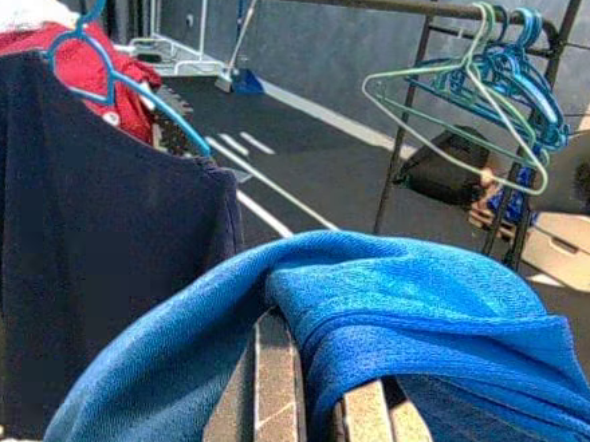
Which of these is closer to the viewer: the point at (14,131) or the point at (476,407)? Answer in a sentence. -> In the comparison between the point at (14,131) and the point at (476,407), the closer to the camera is the point at (476,407).
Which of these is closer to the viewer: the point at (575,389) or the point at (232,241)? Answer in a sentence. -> In the comparison between the point at (575,389) and the point at (232,241), the closer to the camera is the point at (575,389).
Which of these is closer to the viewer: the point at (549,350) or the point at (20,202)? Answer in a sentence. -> In the comparison between the point at (549,350) and the point at (20,202), the closer to the camera is the point at (549,350).
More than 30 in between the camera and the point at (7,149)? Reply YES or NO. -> NO
